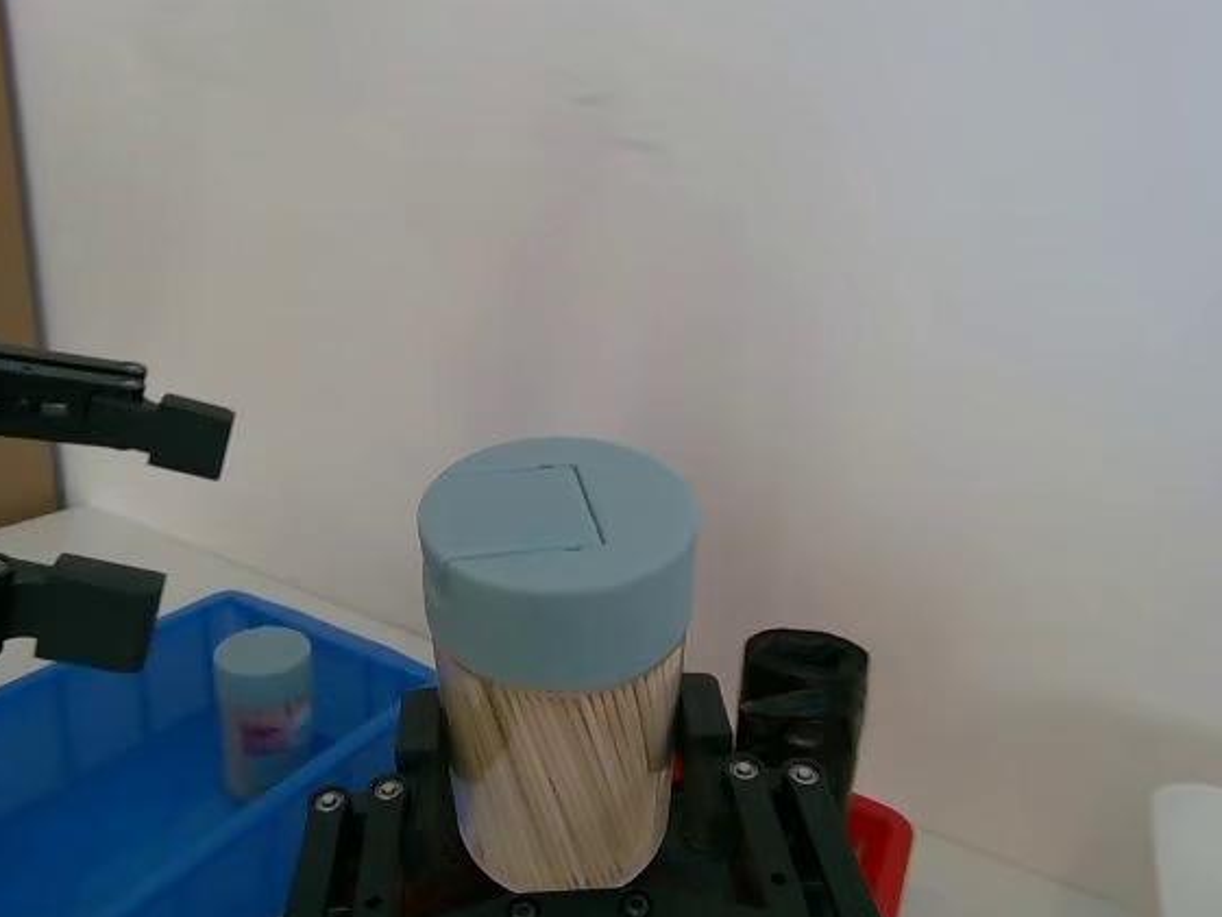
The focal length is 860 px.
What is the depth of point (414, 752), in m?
0.147
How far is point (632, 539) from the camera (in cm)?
13.6
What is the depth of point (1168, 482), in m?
0.376
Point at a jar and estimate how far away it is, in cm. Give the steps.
Pixel: (556, 543)
Opposite edges: (438, 666), (680, 666)
Size in the image = 680 − 438 = 242 px
Real size ≈ 4.0 cm
Distance = focal length × real size ÷ size in the image = 860 × 4.0 ÷ 242 = 14.2 cm
